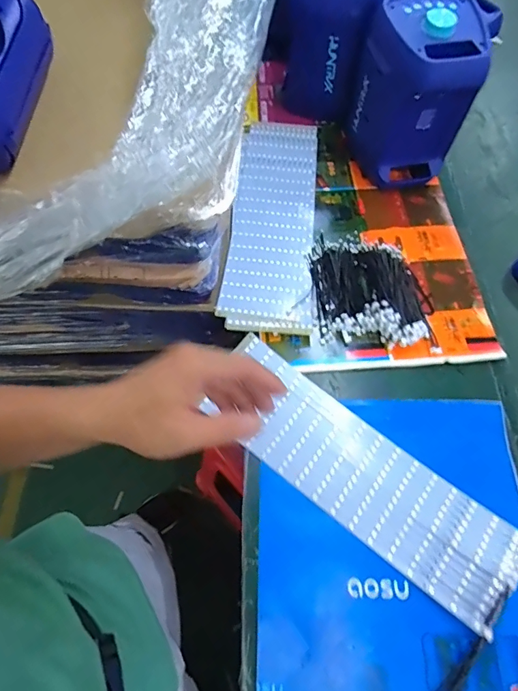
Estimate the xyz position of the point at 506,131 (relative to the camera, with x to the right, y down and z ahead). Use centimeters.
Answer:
(49.7, -42.9, 86.4)

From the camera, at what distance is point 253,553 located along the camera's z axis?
533 millimetres

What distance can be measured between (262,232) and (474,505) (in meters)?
0.522

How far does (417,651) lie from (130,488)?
0.875 metres

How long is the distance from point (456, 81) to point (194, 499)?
108.0cm

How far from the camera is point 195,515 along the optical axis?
1170mm

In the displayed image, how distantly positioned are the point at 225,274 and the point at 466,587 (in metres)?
0.532

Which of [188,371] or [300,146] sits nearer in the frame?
[188,371]

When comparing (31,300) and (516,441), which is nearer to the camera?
(516,441)

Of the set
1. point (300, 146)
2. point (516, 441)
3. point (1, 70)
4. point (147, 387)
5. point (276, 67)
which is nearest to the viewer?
point (147, 387)

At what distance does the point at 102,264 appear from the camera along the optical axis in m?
0.585

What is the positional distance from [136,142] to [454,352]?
1.692 ft

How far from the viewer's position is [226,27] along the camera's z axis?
0.454 m

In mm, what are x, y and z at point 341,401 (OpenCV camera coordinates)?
(120, 82, 625)

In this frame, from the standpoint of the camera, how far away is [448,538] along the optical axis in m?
0.531

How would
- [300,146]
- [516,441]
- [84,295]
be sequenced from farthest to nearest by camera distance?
[300,146]
[84,295]
[516,441]

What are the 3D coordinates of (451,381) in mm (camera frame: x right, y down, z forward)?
(280, 53, 626)

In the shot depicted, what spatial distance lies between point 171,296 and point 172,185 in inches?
9.67

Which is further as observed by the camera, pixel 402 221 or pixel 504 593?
pixel 402 221

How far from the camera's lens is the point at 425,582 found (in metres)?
0.514

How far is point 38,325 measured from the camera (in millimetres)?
741

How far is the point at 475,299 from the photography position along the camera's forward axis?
0.692 metres

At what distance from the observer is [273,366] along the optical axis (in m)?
0.633
